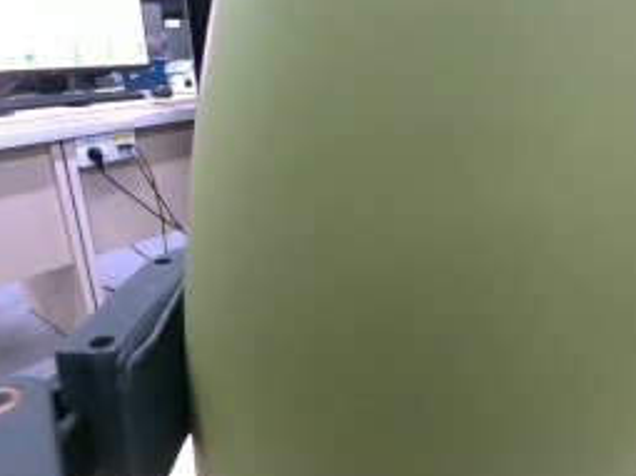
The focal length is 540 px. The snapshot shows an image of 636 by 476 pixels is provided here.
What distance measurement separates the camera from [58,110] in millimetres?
1556

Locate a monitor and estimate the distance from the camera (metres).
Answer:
[23,11], 1.676 metres

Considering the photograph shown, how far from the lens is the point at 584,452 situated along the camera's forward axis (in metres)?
0.061

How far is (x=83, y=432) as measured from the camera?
0.230 ft

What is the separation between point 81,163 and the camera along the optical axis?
5.044 feet

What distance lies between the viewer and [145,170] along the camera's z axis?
1.646 meters

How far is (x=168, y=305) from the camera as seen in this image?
8.3cm

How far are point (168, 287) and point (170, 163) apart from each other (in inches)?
67.52

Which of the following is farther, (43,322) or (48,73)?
(43,322)

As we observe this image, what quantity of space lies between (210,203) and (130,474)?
38 mm

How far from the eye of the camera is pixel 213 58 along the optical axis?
0.064 m

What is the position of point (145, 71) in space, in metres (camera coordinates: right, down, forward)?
(-0.594, -0.584, 1.937)

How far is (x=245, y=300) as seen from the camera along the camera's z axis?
6.4 centimetres

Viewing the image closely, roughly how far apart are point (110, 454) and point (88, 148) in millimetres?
1608

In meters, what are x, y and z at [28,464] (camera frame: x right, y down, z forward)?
(-0.029, 0.023, 0.056)

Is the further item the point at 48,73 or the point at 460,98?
the point at 48,73

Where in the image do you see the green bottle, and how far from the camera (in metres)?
(460, 235), 0.052 metres

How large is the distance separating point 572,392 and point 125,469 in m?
0.056

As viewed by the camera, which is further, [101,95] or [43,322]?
[43,322]
